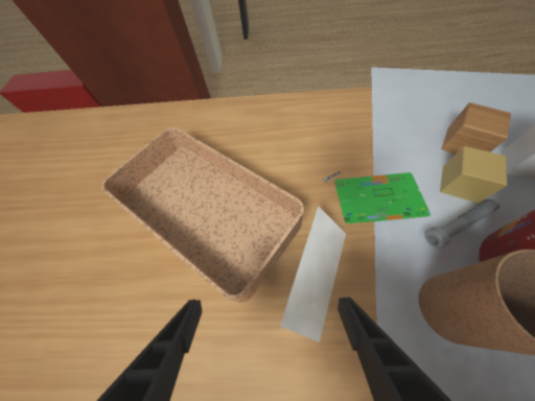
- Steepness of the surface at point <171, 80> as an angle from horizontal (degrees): 90°
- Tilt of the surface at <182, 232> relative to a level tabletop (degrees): 0°
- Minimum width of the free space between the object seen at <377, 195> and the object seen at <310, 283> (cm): 1.0 centimeters
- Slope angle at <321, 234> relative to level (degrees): 50°
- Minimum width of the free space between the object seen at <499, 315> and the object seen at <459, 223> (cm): 2.2 centimeters
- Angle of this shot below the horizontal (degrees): 61°
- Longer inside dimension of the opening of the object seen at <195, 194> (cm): 18.4 centimeters
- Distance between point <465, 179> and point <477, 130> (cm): 5.9 centimeters
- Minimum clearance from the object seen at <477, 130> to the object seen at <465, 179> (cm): 2.0 centimeters
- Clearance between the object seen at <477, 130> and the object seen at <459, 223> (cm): 5.5 centimeters
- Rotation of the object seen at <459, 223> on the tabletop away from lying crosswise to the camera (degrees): 27°
